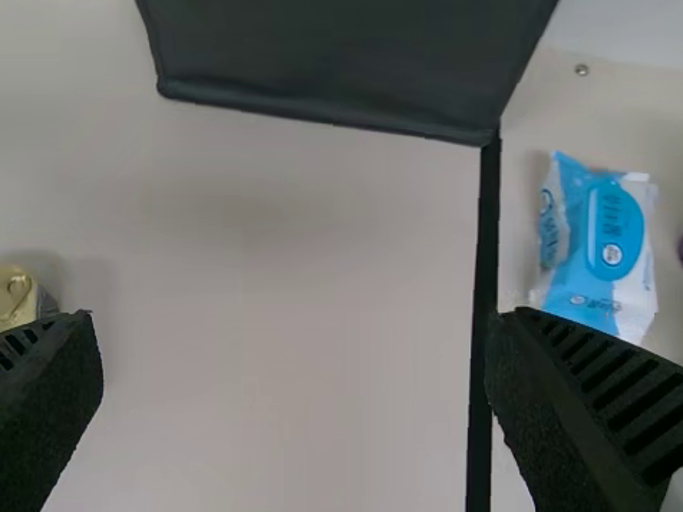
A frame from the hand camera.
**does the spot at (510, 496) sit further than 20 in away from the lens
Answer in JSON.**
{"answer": false}

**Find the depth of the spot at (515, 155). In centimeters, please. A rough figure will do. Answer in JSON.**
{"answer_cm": 51}

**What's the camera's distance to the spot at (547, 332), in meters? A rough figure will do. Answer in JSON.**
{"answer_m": 0.10}

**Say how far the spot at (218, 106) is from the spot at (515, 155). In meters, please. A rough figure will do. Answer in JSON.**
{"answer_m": 0.27}

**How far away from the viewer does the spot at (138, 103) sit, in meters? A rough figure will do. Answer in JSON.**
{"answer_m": 0.50}

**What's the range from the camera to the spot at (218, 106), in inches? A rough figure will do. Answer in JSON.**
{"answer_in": 20}

